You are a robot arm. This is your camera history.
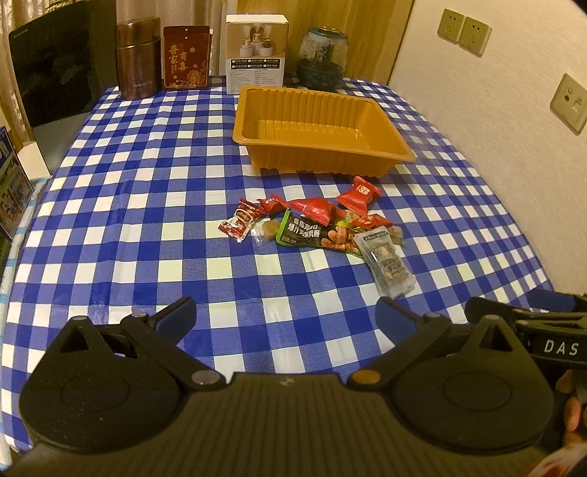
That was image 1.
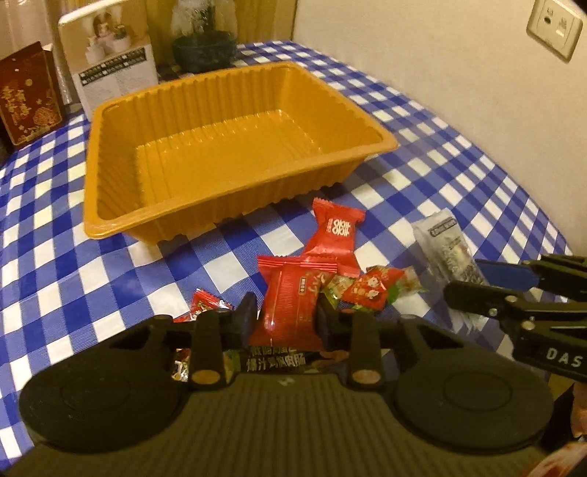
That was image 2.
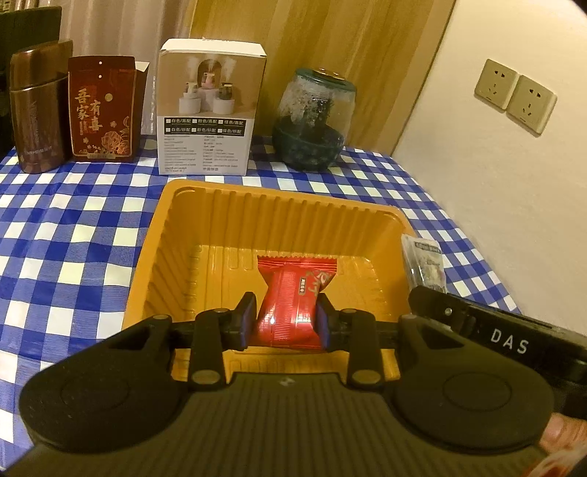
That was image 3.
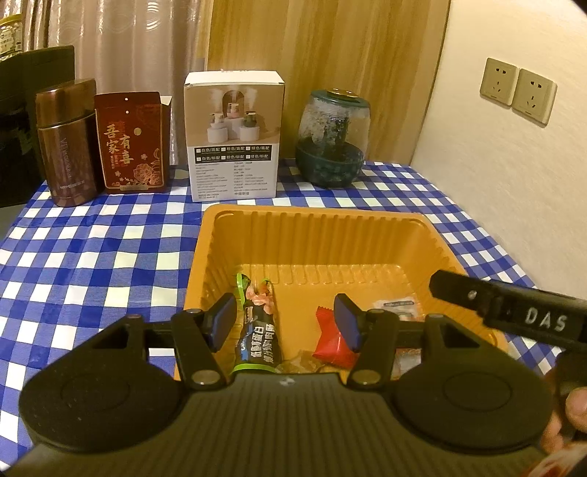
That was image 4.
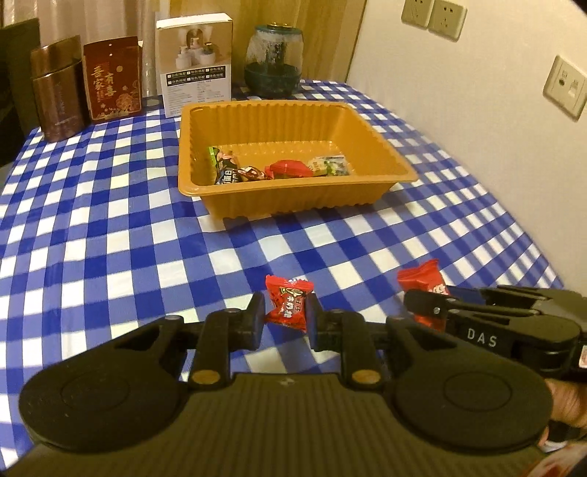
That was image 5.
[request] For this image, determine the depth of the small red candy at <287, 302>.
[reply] The camera sees the small red candy at <287, 302> at a depth of 15.6 cm.
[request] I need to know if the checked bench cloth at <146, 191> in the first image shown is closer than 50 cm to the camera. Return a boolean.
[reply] true
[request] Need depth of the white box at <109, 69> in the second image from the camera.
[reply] Looking through the camera, the white box at <109, 69> in the second image is about 29.8 cm away.
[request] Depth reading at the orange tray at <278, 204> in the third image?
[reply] The photo places the orange tray at <278, 204> in the third image at a depth of 28.6 cm.
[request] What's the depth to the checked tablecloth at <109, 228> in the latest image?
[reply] The scene depth at the checked tablecloth at <109, 228> in the latest image is 27.1 cm.
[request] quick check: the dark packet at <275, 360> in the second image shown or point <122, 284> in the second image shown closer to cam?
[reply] Of the dark packet at <275, 360> in the second image shown and point <122, 284> in the second image shown, the camera is closer to the dark packet at <275, 360> in the second image shown.
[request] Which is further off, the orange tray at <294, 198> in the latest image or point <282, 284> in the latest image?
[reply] Of the orange tray at <294, 198> in the latest image and point <282, 284> in the latest image, the one with the larger depth is the orange tray at <294, 198> in the latest image.
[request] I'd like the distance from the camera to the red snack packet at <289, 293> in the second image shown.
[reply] The camera is separated from the red snack packet at <289, 293> in the second image shown by 14.4 cm.
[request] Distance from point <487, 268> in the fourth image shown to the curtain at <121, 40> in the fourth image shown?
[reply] The Euclidean distance from the curtain at <121, 40> in the fourth image shown to point <487, 268> in the fourth image shown measures 155.0 cm.
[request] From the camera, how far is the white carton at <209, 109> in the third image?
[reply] From the lens, the white carton at <209, 109> in the third image is about 32.2 cm away.
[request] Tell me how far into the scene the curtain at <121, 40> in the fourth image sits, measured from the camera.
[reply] The depth of the curtain at <121, 40> in the fourth image is 86.7 cm.
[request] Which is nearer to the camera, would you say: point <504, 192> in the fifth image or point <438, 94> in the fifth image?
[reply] Of point <504, 192> in the fifth image and point <438, 94> in the fifth image, the one in front from the camera's view is point <504, 192> in the fifth image.
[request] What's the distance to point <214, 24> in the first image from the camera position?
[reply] Point <214, 24> in the first image lies at roughly 111.8 cm from the camera.
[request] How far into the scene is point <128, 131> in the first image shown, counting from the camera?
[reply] Point <128, 131> in the first image shown is at a depth of 44.3 cm.
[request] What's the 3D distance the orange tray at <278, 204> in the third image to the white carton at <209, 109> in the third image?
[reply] Measured in 3D, the distance from the orange tray at <278, 204> in the third image to the white carton at <209, 109> in the third image is 16.4 cm.
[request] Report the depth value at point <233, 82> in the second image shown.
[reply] Point <233, 82> in the second image shown sits 31.1 cm from the camera.
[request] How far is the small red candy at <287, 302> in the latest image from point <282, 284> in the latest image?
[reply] As the crow flies, the small red candy at <287, 302> in the latest image to point <282, 284> in the latest image is 1.3 cm.
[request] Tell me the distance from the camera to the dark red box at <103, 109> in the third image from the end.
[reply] The depth of the dark red box at <103, 109> in the third image from the end is 29.5 cm.
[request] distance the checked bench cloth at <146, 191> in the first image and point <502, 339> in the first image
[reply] The segment joining the checked bench cloth at <146, 191> in the first image and point <502, 339> in the first image has a length of 40.7 cm.
